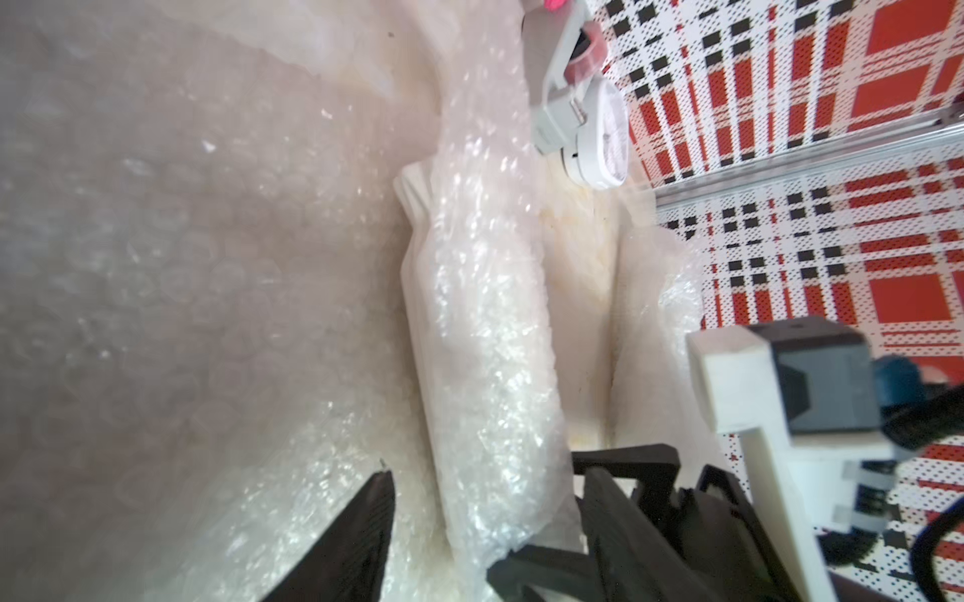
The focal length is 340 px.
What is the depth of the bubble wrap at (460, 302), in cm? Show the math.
Physical size: about 6.0 cm
Edges: (407, 308), (546, 293)
Size in the image = sqrt((546 - 407)^2 + (308 - 293)^2) = 140 px
Depth = focal length * physical size / size in the image = 340 * 6.0 / 140 = 14.6 cm
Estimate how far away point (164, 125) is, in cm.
10.3
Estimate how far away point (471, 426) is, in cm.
13.7
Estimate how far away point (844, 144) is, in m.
0.58
